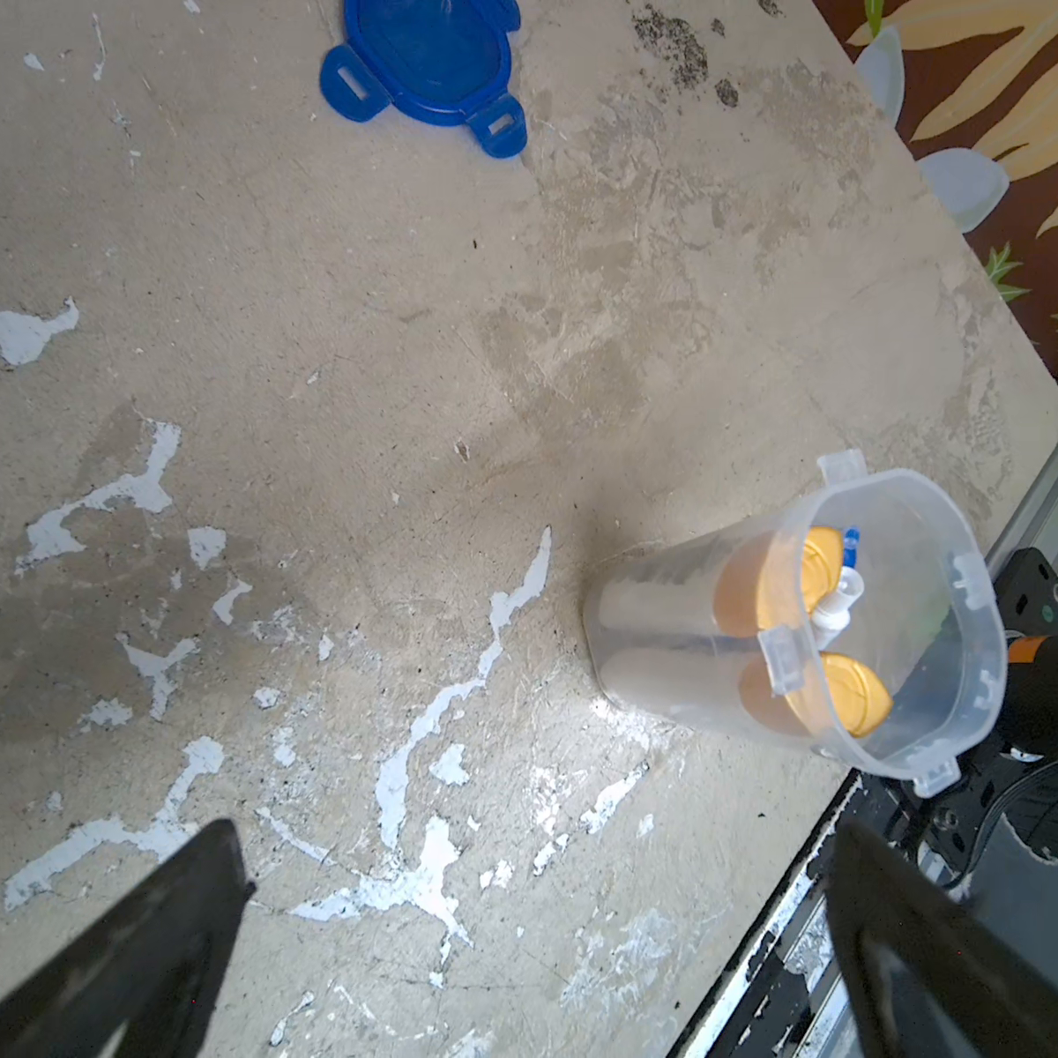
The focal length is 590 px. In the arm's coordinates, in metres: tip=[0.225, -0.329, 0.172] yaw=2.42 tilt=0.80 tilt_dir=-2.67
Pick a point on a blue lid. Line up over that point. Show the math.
Blue lid: at (425, 53)
Where the gripper would land: (393, 758)
Gap right in the picture ≈ -0.006 m (measured parallel to the ground, though from here the point appears right of the landing spot)
Gap up in the picture ≈ 0.319 m
Picture right, in the arm's axes = (cos(yaw), sin(yaw)) = (cos(2.42), sin(2.42)) = (-0.751, 0.661)
Picture up, in the arm's axes = (-sin(yaw), cos(yaw)) = (-0.661, -0.751)
Move = gap right × picture right + gap up × picture up = -0.006 × (-0.751, 0.661) + 0.319 × (-0.661, -0.751) = (-0.206, -0.244) m
Goal = tip + move = (0.225, -0.329) + (-0.206, -0.244) = (0.019, -0.573) m
Distance to move = √((-0.206)² + (-0.244)²) = 0.319 m
Lined up already (within 0.02 m)? 0.319 ≥ 0.02, so no
